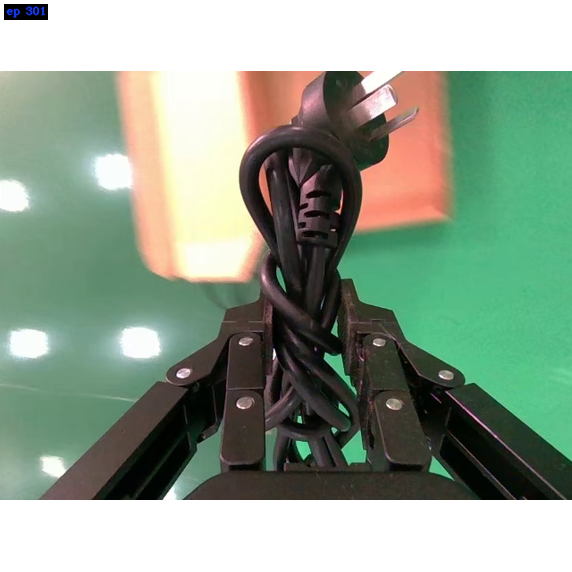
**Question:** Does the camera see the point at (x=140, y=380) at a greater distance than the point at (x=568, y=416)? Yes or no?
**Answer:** yes

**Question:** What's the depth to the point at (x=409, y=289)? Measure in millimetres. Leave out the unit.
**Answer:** 427

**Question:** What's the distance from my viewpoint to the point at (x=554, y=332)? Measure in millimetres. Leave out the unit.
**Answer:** 380

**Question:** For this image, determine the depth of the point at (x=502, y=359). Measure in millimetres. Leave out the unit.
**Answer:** 401

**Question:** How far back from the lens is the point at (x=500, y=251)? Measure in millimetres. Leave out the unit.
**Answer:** 388

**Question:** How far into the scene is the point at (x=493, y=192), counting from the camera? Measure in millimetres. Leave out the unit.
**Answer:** 383

